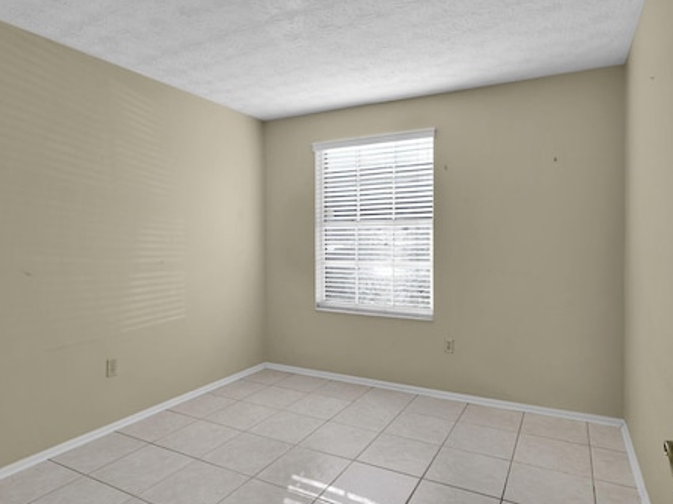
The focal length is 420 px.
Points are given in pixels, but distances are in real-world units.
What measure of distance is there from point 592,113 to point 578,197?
607 millimetres

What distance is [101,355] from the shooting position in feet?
9.73

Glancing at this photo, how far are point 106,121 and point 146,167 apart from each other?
1.37 ft

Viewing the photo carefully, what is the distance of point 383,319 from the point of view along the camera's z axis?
151 inches

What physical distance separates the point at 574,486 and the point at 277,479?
160cm

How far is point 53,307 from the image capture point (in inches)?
105

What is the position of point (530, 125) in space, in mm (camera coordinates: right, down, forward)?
(1482, -965, 3176)

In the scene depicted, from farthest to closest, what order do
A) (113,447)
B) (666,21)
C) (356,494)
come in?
(113,447) > (356,494) > (666,21)

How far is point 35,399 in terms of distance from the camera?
8.57ft

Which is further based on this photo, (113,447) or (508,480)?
(113,447)

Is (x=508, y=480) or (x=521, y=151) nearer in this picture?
(x=508, y=480)

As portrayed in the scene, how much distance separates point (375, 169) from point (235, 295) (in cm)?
179

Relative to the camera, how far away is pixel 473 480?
235 cm

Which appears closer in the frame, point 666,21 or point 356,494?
point 666,21

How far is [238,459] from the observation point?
2604 mm

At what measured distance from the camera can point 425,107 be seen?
358 centimetres

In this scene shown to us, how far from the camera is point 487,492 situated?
2.24 metres

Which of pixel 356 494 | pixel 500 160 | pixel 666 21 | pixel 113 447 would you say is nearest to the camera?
pixel 666 21

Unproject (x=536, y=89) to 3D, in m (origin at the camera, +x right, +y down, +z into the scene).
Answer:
(1.52, -1.23, 3.15)

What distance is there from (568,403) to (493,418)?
1.90 feet

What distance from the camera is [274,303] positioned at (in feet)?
14.5

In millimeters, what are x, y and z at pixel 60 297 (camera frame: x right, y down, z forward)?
(-1727, 281, 2717)

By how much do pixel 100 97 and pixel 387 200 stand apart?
2.34m
